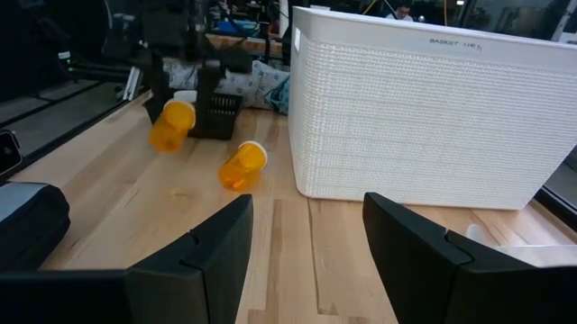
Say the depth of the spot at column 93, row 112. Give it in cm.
257.1 cm

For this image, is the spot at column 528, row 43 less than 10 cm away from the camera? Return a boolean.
false

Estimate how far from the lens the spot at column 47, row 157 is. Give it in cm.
39.6 cm

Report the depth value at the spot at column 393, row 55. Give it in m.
0.284 m

